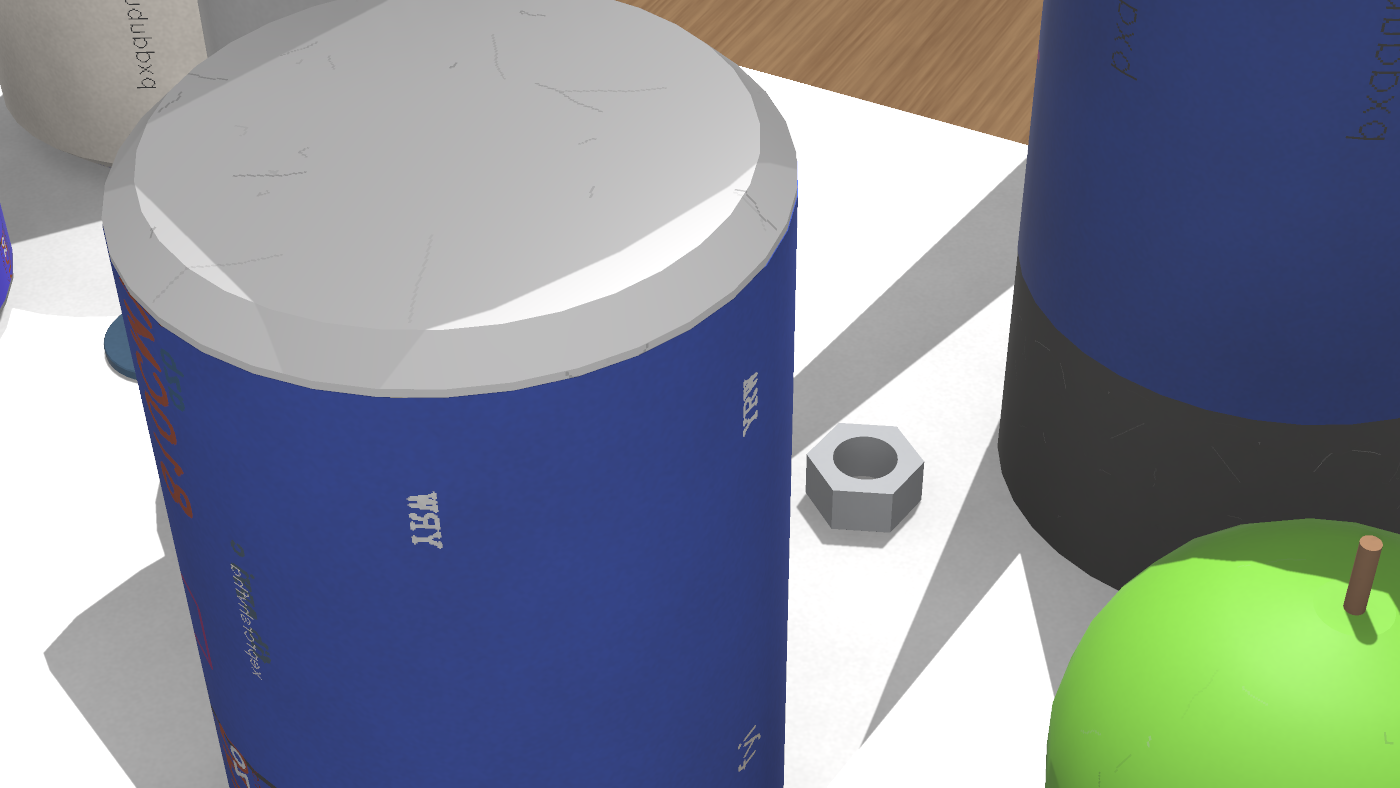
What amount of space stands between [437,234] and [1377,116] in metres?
0.122

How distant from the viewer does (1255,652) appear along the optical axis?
0.809 ft

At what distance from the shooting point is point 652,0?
5.777 ft

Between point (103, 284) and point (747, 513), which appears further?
point (103, 284)

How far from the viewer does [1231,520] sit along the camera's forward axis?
1.037 ft

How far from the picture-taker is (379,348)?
20.8 centimetres

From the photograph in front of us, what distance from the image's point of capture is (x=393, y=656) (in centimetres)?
23.2

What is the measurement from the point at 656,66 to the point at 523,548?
58mm

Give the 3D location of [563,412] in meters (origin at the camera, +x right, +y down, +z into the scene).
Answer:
(-0.013, 0.002, 0.212)

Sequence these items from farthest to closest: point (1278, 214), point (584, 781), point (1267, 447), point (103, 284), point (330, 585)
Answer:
point (103, 284) > point (1267, 447) > point (1278, 214) > point (584, 781) > point (330, 585)

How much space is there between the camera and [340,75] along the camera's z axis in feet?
0.795

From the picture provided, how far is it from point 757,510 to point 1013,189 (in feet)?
0.615

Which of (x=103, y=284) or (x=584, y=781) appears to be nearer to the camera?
(x=584, y=781)

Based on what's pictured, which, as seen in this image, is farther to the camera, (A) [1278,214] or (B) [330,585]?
(A) [1278,214]

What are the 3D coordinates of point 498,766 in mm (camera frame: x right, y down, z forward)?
(-22, 41, 242)

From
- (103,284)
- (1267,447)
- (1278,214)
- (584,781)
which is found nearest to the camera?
(584,781)

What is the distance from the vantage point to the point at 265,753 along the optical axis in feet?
0.836

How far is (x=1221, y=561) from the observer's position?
260 millimetres

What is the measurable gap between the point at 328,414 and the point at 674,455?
0.118 feet

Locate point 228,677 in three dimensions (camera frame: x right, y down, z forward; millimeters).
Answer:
(-54, 33, 252)

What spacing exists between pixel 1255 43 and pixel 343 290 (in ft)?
0.398

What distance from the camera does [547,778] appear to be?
245 millimetres
